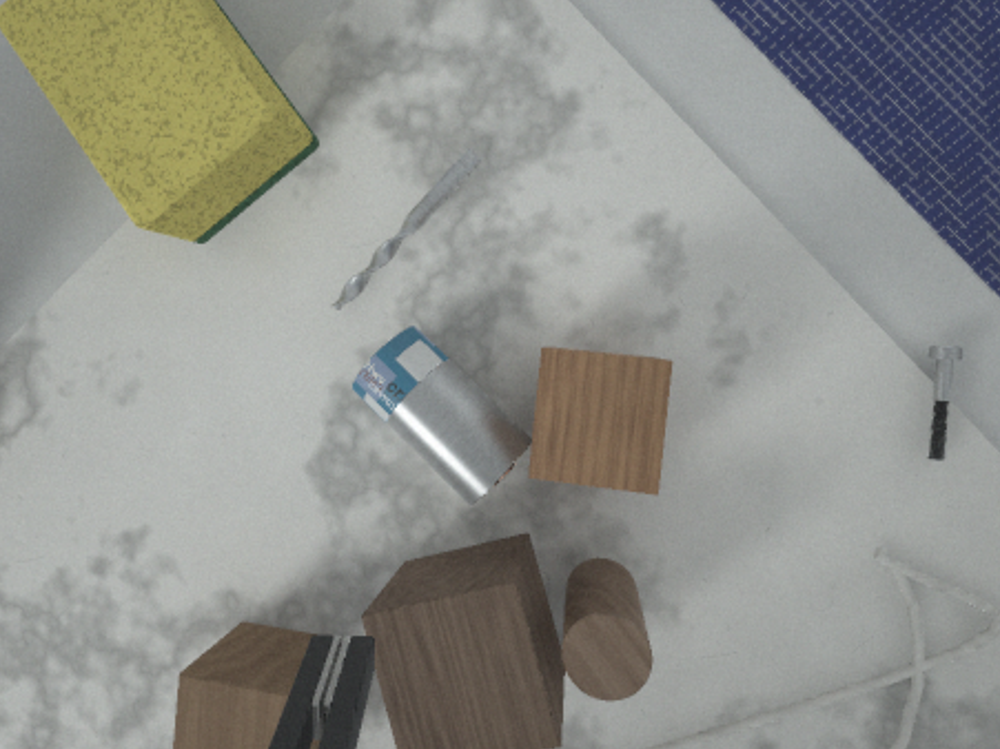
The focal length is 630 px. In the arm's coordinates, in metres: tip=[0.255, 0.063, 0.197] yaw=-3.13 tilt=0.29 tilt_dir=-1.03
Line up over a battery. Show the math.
Battery: pixel (442, 413)
Going straight down, the gripper lands at: (438, 527)
Offset right in the image ~ 0.008 m
Offset up in the image ~ 0.049 m
Image right, in the arm's axes = (cos(yaw), sin(yaw)) = (cos(-3.13), sin(-3.13)) = (-1.000, -0.012)
Image up, in the arm's axes = (-sin(yaw), cos(yaw)) = (0.012, -1.000)
Move = offset right * image right + offset up * image up = 0.008 * (-1.000, -0.012) + 0.049 * (0.012, -1.000) = (-0.007, -0.049) m
Target = tip + move = (0.255, 0.063) + (-0.007, -0.049) = (0.248, 0.014) m
Length of the move = sqrt((-0.007)**2 + (-0.049)**2) = 0.049 m
Lined up to begin with (within 0.02 m)? 0.049 >= 0.02, so no
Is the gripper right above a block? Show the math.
Block: pixel (468, 657)
Going straight down, the gripper lands at: (438, 527)
Offset right in the image ~ 0.022 m
Offset up in the image ~ -0.024 m
Image right, in the arm's axes = (cos(yaw), sin(yaw)) = (cos(-3.13), sin(-3.13)) = (-1.000, -0.012)
Image up, in the arm's axes = (-sin(yaw), cos(yaw)) = (0.012, -1.000)
Move = offset right * image right + offset up * image up = 0.022 * (-1.000, -0.012) + (-0.024) * (0.012, -1.000) = (-0.022, 0.024) m
Target = tip + move = (0.255, 0.063) + (-0.022, 0.024) = (0.233, 0.087) m
Length of the move = sqrt((-0.022)**2 + 0.024**2) = 0.033 m
Lined up (within 0.02 m)? 0.033 >= 0.02, so no
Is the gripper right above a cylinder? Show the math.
Cylinder: pixel (604, 632)
Going straight down, the gripper lands at: (438, 527)
Offset right in the image ~ 0.063 m
Offset up in the image ~ -0.013 m
Image right, in the arm's axes = (cos(yaw), sin(yaw)) = (cos(-3.13), sin(-3.13)) = (-1.000, -0.012)
Image up, in the arm's axes = (-sin(yaw), cos(yaw)) = (0.012, -1.000)
Move = offset right * image right + offset up * image up = 0.063 * (-1.000, -0.012) + (-0.013) * (0.012, -1.000) = (-0.063, 0.012) m
Target = tip + move = (0.255, 0.063) + (-0.063, 0.012) = (0.192, 0.075) m
Length of the move = sqrt((-0.063)**2 + 0.012**2) = 0.064 m
Lined up (within 0.02 m)? 0.064 >= 0.02, so no
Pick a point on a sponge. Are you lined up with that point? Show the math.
Sponge: pixel (154, 80)
Going straight down, the gripper lands at: (438, 527)
Offset right in the image ~ -0.098 m
Offset up in the image ~ 0.164 m
Image right, in the arm's axes = (cos(yaw), sin(yaw)) = (cos(-3.13), sin(-3.13)) = (-1.000, -0.012)
Image up, in the arm's axes = (-sin(yaw), cos(yaw)) = (0.012, -1.000)
Move = offset right * image right + offset up * image up = -0.098 * (-1.000, -0.012) + 0.164 * (0.012, -1.000) = (0.100, -0.163) m
Target = tip + move = (0.255, 0.063) + (0.100, -0.163) = (0.355, -0.100) m
Length of the move = sqrt(0.100**2 + (-0.163)**2) = 0.191 m
Lined up (within 0.02 m)? 0.191 >= 0.02, so no
